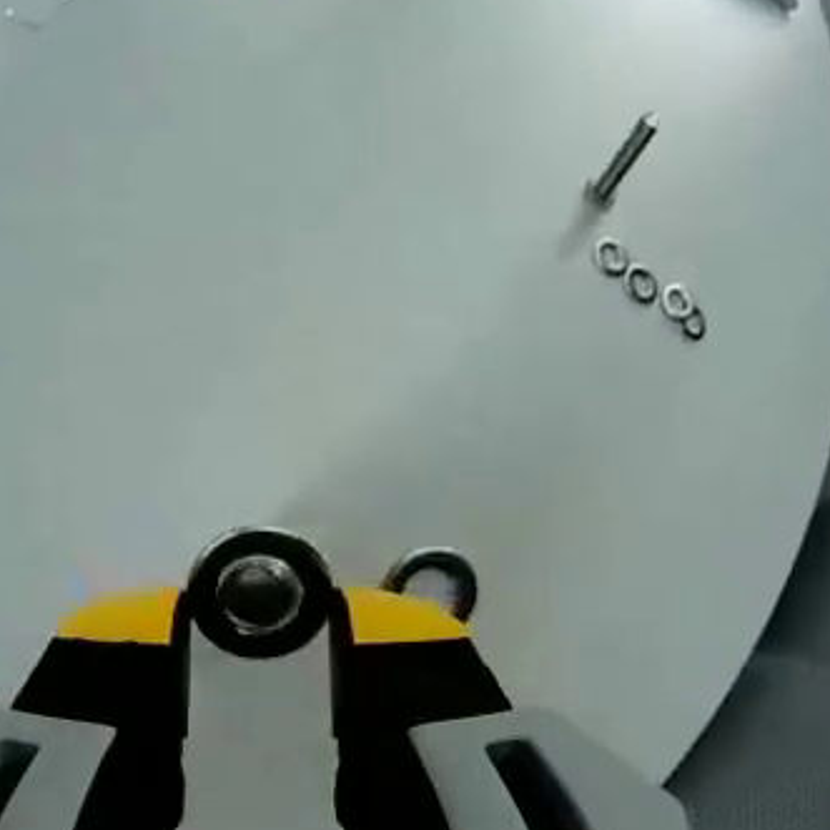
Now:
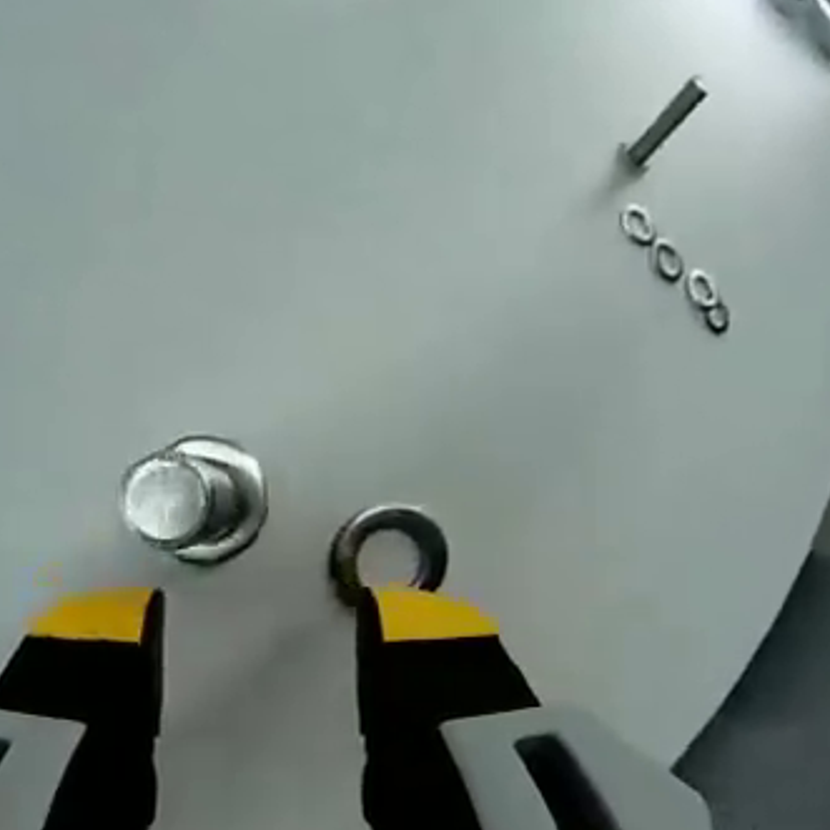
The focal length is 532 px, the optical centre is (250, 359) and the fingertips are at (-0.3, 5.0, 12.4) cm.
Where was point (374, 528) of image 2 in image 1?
[414, 569]
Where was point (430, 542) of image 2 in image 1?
[463, 576]
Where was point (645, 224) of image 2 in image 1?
[618, 253]
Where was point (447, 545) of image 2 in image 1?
[474, 576]
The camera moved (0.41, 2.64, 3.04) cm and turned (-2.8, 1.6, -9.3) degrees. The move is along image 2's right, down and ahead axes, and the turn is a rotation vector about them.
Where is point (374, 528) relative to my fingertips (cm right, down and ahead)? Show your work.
In image 1: (414, 569)
Lens distortion: too large to triangulate
Depth by eye ≈ 15.4 cm
Right of the camera ≈ 3.8 cm
Down from the camera ≈ 5.2 cm
From the fingertips = (right, down, depth) - fingertips = (3.8, 5.2, 15.4) - (-0.3, 5.0, 12.4) = (4.1, 0.2, 3.0) cm
Between the fingers? no
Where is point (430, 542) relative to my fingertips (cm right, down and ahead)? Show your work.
In image 1: (463, 576)
Lens distortion: too large to triangulate
Depth by eye ≈ 15.0 cm
Right of the camera ≈ 5.5 cm
Down from the camera ≈ 5.6 cm
From the fingertips = (right, down, depth) - fingertips = (5.5, 5.6, 15.0) - (-0.3, 5.0, 12.4) = (5.8, 0.6, 2.6) cm
Between the fingers? no
